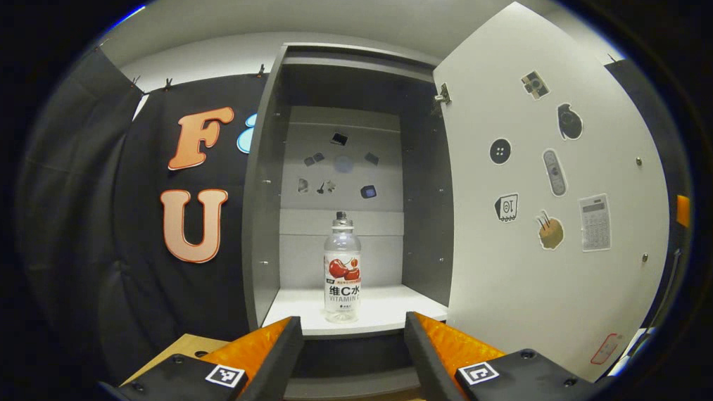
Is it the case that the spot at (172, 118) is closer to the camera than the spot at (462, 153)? No.
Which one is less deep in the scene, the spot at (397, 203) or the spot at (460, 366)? The spot at (460, 366).
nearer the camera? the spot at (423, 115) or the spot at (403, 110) The spot at (423, 115).
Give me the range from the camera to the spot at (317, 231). 0.618 meters.
